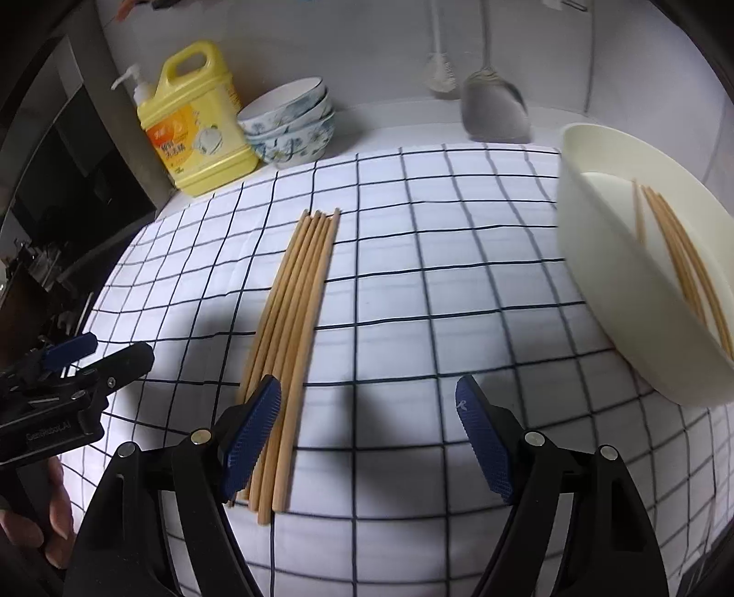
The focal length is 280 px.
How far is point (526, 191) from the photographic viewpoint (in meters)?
0.228

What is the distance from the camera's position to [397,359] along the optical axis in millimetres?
164

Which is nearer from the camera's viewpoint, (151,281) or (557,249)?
(557,249)

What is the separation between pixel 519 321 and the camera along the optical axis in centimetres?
16.2

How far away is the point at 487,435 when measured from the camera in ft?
0.261

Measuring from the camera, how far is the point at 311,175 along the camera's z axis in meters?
0.276

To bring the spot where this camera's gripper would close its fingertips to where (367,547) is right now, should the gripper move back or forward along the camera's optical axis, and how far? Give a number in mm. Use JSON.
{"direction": "back", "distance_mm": 22}

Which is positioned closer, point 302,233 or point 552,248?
point 552,248

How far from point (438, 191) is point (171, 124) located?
1.128ft

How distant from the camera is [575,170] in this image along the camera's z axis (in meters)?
0.120

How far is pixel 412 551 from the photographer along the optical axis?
10.2cm

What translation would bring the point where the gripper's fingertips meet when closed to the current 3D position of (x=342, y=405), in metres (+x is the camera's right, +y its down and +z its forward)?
(-0.016, 0.016, 0.024)

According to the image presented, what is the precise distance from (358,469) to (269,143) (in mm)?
324

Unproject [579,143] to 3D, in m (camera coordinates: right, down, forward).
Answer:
(0.201, -0.162, 0.174)

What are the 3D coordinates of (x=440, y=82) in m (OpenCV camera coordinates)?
(0.099, -0.317, 0.283)

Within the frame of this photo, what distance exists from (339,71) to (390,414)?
0.415 meters

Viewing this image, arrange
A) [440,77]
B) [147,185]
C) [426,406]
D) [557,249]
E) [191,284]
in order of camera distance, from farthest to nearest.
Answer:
1. [147,185]
2. [440,77]
3. [191,284]
4. [557,249]
5. [426,406]

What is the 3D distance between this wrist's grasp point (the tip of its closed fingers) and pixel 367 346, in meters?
0.045

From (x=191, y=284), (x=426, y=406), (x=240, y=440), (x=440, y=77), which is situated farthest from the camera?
(x=440, y=77)

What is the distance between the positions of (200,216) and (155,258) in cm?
7.9

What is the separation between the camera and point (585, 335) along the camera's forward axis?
0.147 m

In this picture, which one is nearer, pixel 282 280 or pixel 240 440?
pixel 240 440

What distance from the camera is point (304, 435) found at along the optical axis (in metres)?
0.147

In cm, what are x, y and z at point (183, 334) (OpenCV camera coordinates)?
(-15.6, 1.8, 20.2)

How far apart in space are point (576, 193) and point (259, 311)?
0.232m

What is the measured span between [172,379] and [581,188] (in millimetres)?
310

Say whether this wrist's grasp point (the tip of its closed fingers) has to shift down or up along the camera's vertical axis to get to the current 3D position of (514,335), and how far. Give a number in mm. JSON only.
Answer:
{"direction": "up", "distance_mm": 23}
